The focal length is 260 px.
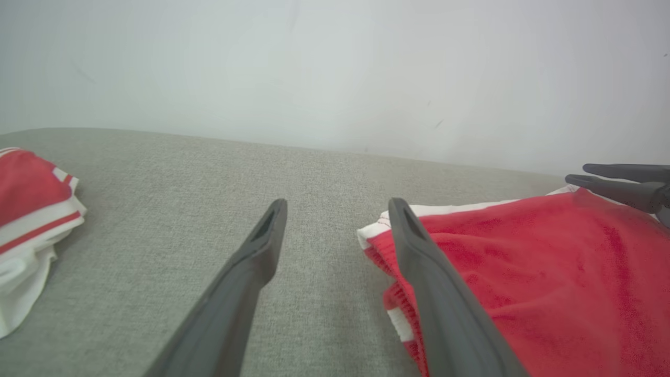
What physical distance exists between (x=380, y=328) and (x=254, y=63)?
397mm

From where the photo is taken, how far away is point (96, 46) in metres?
0.349

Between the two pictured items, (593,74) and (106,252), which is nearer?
(106,252)

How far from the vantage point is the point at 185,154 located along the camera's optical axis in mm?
254

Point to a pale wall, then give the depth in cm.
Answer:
(335, 68), 39.3 cm

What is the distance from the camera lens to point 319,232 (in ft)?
0.636

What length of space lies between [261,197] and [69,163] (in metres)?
0.178

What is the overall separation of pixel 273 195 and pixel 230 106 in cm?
27.6

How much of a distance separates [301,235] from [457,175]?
232 millimetres

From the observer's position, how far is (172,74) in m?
0.380

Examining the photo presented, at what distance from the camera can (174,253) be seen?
15.9 cm

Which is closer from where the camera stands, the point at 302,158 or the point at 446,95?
the point at 302,158

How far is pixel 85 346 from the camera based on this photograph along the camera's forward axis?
0.373 feet

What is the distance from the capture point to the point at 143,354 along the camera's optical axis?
116mm

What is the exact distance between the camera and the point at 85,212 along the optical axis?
17.0cm

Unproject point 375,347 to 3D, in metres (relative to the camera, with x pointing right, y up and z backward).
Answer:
(0.021, -0.080, -0.137)

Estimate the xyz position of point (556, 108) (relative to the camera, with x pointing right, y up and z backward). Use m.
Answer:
(0.405, 0.170, -0.452)

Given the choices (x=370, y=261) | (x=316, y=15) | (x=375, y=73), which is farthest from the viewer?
(x=375, y=73)
